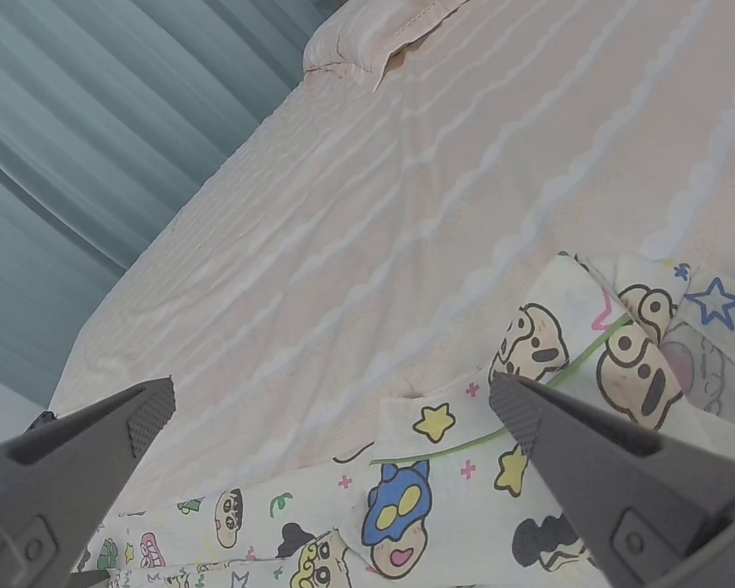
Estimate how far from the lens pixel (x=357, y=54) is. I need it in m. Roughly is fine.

It's 0.51 metres away.

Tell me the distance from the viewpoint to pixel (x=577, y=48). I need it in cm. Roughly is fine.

I'd estimate 25 centimetres.

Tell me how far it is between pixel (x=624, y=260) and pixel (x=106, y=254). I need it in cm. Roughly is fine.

That's roughly 190 centimetres.

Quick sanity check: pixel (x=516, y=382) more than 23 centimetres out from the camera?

No.

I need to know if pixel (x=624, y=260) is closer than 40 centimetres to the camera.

Yes.

